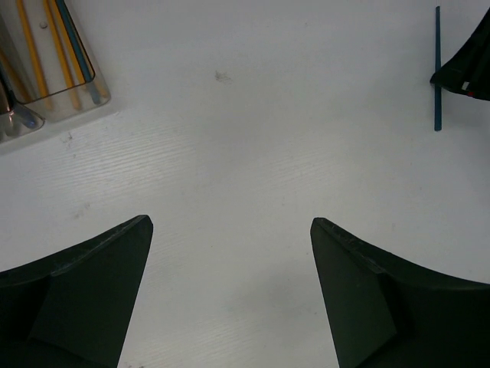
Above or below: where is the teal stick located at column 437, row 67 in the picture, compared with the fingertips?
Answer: above
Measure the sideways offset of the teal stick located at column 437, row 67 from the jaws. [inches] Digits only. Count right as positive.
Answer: +11.1
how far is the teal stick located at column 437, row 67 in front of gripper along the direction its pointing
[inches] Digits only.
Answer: 12.6
